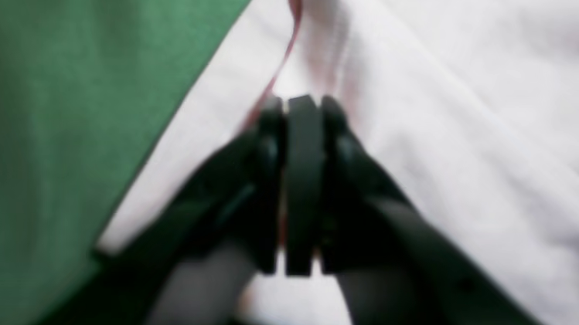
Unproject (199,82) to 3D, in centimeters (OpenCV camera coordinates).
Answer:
(-3.2, -2.9, 15.0)

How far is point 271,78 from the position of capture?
6.29 inches

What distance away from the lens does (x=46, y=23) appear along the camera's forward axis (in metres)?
0.13

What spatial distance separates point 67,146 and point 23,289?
0.05m

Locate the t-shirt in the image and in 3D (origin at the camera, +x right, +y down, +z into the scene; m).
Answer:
(485, 99), at (0.092, -0.030, 0.196)

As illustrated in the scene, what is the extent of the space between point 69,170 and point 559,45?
0.23 m

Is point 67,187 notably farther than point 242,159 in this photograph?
Yes

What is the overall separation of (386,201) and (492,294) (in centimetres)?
2.6

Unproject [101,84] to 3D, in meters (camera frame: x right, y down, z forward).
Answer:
(-0.062, -0.026, 0.139)

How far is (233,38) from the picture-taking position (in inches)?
6.11

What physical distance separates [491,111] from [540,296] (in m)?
0.09

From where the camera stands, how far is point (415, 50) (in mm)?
179

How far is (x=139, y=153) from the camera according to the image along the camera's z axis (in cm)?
14.2

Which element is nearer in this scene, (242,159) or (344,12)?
(242,159)

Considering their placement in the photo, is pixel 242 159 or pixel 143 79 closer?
pixel 242 159

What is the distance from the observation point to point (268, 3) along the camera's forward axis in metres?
0.16

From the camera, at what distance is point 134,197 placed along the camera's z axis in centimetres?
14.0

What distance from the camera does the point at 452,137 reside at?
0.607 ft
